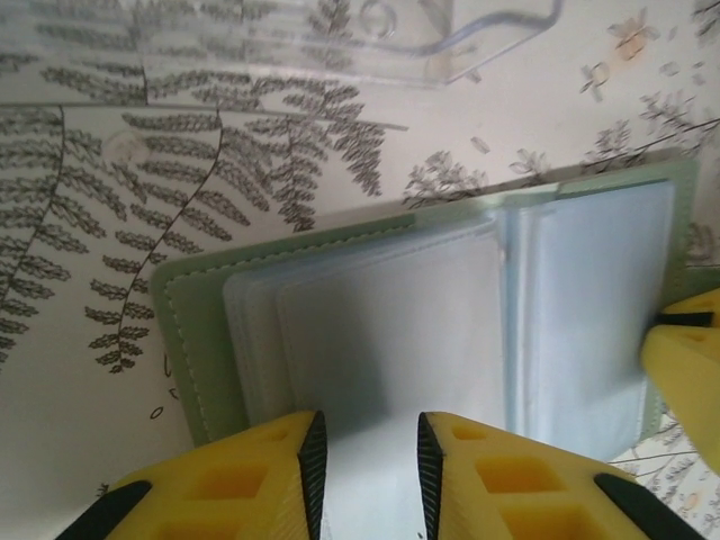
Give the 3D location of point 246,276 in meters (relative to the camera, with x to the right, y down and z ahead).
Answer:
(-0.024, 0.001, 0.090)

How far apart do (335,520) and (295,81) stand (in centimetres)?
10.3

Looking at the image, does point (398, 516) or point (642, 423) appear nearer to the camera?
point (398, 516)

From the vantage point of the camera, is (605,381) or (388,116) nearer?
(388,116)

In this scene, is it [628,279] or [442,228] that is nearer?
[442,228]

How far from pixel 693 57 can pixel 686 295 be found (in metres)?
0.079

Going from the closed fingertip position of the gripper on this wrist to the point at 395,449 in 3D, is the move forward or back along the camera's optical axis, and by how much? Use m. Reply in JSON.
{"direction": "forward", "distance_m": 0.018}

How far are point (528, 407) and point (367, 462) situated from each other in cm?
5.3

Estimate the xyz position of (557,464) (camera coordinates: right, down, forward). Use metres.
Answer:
(0.030, 0.030, 0.067)

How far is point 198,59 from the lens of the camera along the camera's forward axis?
3.10 inches

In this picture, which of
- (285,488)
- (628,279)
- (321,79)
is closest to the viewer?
(285,488)

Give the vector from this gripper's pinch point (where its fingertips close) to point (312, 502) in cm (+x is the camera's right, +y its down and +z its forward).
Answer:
(-1.2, 1.0, -1.1)

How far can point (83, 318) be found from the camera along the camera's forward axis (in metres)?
0.081

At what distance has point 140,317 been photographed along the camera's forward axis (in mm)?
85

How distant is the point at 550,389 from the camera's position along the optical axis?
0.431 feet

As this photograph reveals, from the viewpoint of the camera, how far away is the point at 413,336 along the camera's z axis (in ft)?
0.346

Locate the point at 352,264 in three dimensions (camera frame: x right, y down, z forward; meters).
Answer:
(-0.002, -0.001, 0.096)

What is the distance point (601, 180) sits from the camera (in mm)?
125

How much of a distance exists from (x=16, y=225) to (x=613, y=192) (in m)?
0.142

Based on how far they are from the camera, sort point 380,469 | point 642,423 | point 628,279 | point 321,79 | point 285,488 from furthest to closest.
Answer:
point 642,423 > point 628,279 > point 380,469 > point 321,79 > point 285,488

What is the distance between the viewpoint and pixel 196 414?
3.68 inches

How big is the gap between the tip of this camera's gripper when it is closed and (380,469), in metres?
0.024

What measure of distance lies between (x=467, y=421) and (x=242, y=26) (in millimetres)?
85

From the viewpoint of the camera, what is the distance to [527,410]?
129mm

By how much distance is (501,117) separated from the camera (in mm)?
109

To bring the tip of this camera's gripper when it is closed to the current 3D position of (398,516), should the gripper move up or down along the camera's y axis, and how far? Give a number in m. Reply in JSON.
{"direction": "down", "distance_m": 0.033}

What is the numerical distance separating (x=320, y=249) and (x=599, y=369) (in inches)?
4.01
